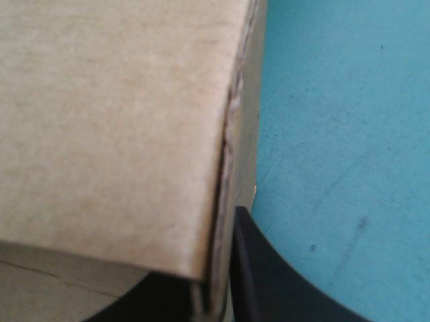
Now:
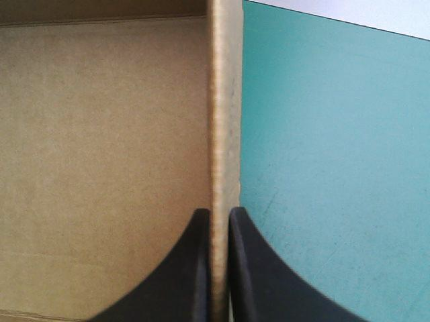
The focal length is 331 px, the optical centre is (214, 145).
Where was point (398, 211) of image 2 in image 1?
[335, 67]
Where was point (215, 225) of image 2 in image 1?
moved
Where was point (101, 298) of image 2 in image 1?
out of view
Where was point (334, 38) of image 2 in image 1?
out of view
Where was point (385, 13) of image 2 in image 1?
out of view
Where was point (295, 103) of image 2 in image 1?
out of view
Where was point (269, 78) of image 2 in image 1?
out of view
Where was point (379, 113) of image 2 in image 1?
out of view
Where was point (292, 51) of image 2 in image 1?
out of view
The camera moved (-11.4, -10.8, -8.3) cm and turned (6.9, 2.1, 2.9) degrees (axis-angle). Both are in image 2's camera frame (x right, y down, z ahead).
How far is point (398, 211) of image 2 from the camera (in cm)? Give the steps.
In image 1: (335, 67)
Lens distortion: small
Without the rotation = (335, 67) rotated by (-6.9, -2.1, -2.9) degrees = (316, 103)
Shift in y = 103 - 211 = -108 px
Pixels from centre = 103 - 145 = -42 px
Depth = (focal length * move down - pixels from centre * move ahead) / shift = (331 * (-10.8) - (-42) * (-8.3)) / (-108) = (-3574.8 - 348.6) / (-108) = -3923.4 / (-108) = 36.3 cm
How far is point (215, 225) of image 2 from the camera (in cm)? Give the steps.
In image 1: it moved, so can't triangulate
Depth by eye ≈ 9.6 cm
